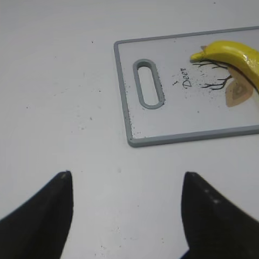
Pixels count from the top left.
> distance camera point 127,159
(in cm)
approx. 36.5 centimetres
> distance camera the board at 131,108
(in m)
approx. 0.406 metres
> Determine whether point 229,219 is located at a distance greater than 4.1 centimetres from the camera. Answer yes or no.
yes
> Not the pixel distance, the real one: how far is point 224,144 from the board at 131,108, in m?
approx. 0.143 metres
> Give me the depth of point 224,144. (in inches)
approx. 14.8 inches
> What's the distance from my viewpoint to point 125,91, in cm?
approx. 42.6 centimetres
